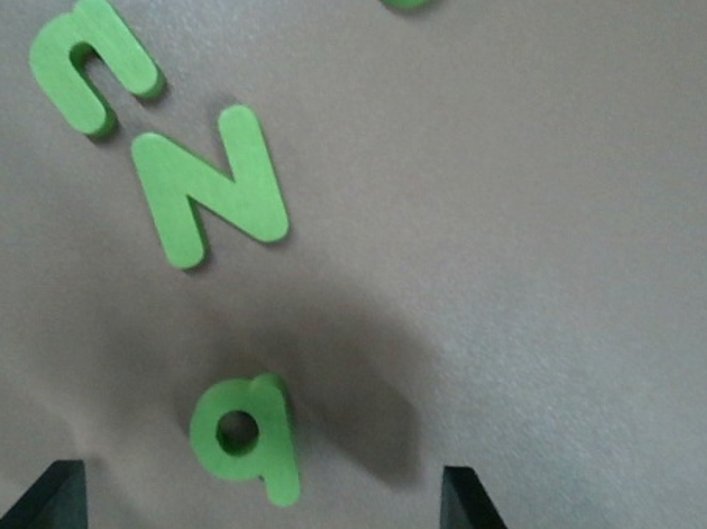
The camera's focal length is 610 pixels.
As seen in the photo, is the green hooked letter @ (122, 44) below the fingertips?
no

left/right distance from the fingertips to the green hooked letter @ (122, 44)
left 2.9 centimeters

